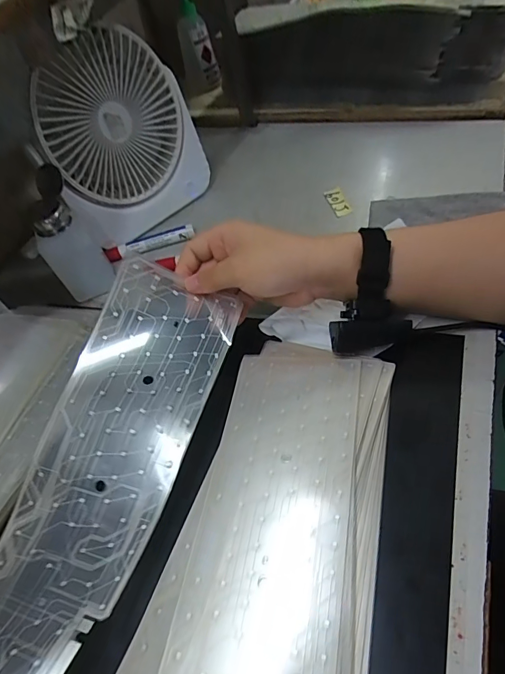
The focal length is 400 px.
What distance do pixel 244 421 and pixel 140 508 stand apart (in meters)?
0.106

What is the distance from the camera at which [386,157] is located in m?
0.589

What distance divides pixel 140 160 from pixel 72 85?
0.097 meters

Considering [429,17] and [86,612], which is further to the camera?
[429,17]

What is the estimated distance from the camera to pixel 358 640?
225mm

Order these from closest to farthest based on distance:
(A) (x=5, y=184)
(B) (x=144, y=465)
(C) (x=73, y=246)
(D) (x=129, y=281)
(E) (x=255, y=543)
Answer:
1. (E) (x=255, y=543)
2. (B) (x=144, y=465)
3. (D) (x=129, y=281)
4. (C) (x=73, y=246)
5. (A) (x=5, y=184)

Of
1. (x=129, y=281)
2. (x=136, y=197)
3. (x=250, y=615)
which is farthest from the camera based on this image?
(x=136, y=197)

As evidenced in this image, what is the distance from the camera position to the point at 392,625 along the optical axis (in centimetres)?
22.9

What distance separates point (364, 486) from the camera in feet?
0.948

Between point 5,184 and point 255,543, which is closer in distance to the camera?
point 255,543

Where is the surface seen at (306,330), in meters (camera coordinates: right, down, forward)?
(0.054, -0.003, 0.403)

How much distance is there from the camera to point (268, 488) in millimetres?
296

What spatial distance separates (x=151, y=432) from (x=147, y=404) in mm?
26

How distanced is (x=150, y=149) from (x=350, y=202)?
0.841 ft

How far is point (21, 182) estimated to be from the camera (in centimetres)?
66.8

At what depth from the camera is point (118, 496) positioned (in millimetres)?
307

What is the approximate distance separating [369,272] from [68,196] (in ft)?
1.215

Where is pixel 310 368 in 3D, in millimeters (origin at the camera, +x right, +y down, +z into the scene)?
(54, 32, 362)

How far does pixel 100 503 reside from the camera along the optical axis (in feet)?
1.008

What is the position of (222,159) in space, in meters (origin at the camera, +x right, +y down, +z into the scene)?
(-0.041, -0.261, 0.684)

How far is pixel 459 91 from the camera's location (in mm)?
649

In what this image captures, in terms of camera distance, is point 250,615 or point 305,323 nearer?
point 250,615

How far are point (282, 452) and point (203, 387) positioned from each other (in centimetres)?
9.1
